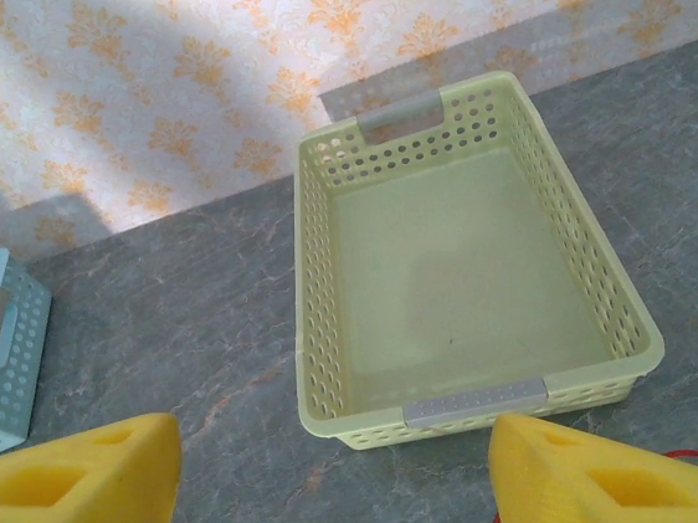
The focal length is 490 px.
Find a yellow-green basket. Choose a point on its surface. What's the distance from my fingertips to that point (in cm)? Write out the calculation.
Where the fingertips would meet: at (336, 437), depth ≈ 9.3 cm
Yellow-green basket: at (311, 272), depth ≈ 38.8 cm
Forward = object depth − fingertip depth = 38.8 − 9.3 = 29.5 cm
Right of the fingertips ≈ -1.9 cm
Down from the fingertips ≈ -2.1 cm
Total distance = √(forward² + right² + down²) = √(29.5² + (-1.9)² + (-2.1)²) = 29.6 cm
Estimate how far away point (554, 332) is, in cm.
35.8
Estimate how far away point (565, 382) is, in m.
0.260
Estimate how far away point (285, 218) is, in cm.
53.6
